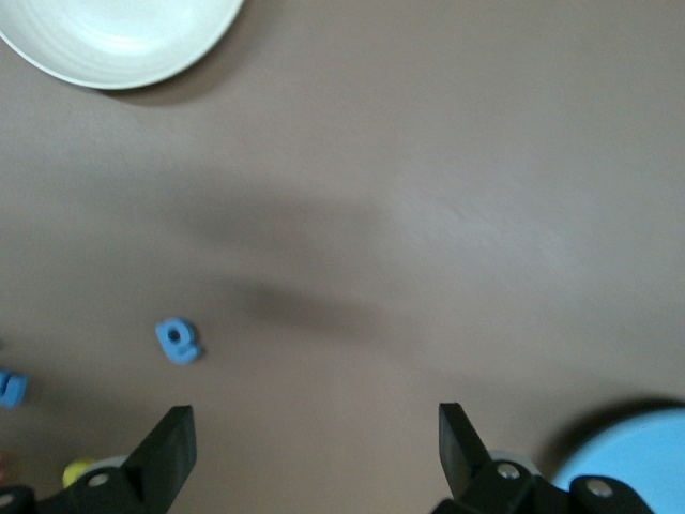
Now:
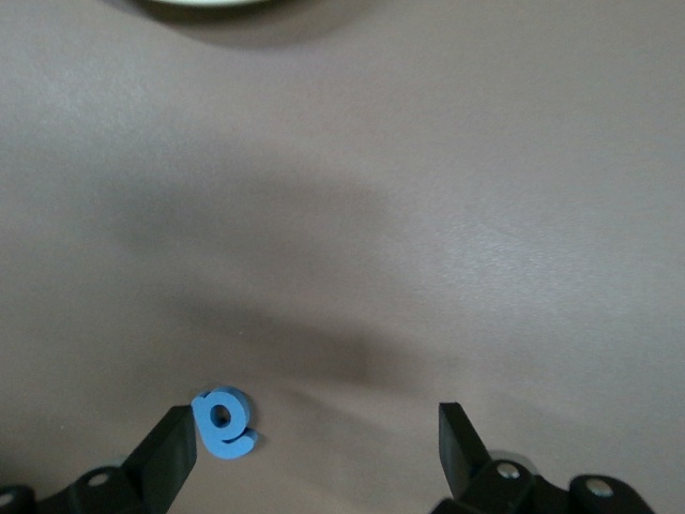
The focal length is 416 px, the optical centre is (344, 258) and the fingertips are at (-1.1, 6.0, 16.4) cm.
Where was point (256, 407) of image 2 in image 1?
[197, 330]
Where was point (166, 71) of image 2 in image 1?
[116, 125]
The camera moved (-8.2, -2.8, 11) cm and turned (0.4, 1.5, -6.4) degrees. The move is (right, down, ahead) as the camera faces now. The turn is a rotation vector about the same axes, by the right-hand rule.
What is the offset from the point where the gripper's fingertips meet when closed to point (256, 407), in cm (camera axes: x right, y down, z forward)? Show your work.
Match in image 1: (197, 330)
Lens distortion: small
Without the rotation = (197, 330) rotated by (-0.4, -1.5, 6.4) degrees = (177, 316)
Disparity in y = 316 - 407 = -91 px
Pixels from centre = 316 - 258 = 58 px
Depth = (focal length * move down - pixels from centre * move ahead) / disparity = (416 * (-2.8) - 58 * 11) / (-91) = (-1164.8 - 638) / (-91) = -1802.8 / (-91) = 19.8 cm
Right of the camera = (x - centre x) * depth / focal length = (256 - 344) * 19.8 / 416 = -4.2 cm
Down from the camera = (y - centre y) * depth / focal length = (407 - 258) * 19.8 / 416 = 7.1 cm
From the fingertips = (right, down, depth) - fingertips = (-4.2, 7.1, 19.8) - (-1.1, 6.0, 16.4) = (-3.1, 1.1, 3.4) cm
Between the fingers? no
